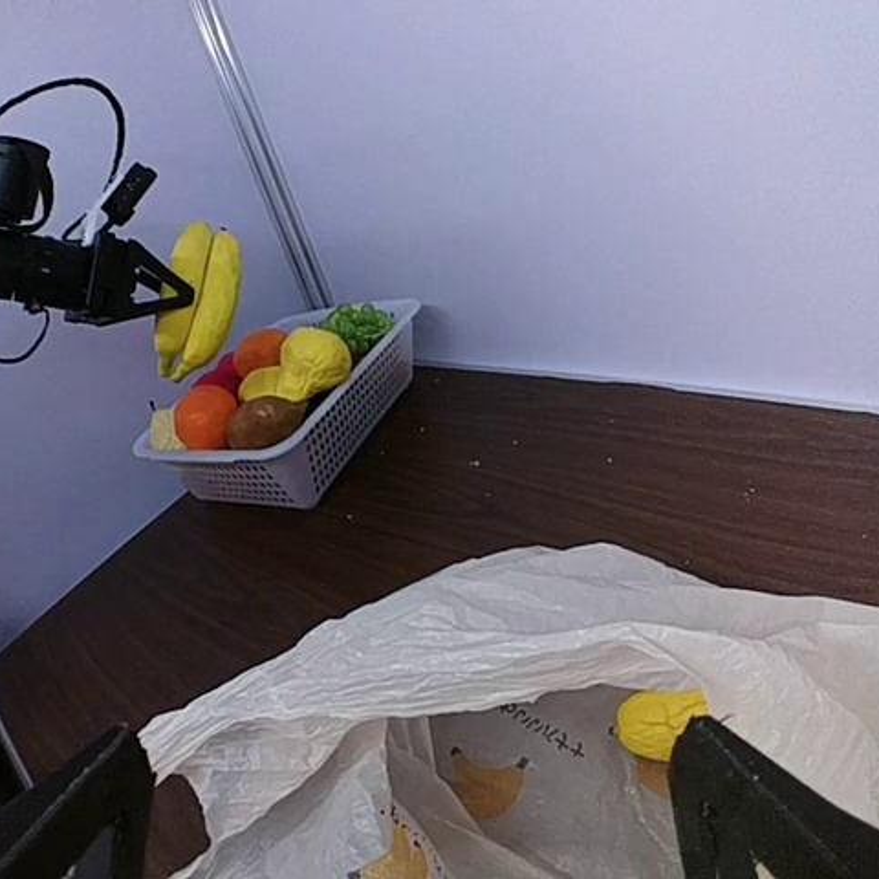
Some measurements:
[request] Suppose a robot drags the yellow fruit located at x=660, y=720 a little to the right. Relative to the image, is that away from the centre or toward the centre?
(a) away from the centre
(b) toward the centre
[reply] (a) away from the centre
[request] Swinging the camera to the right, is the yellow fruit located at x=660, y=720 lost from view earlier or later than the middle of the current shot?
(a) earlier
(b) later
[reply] (b) later
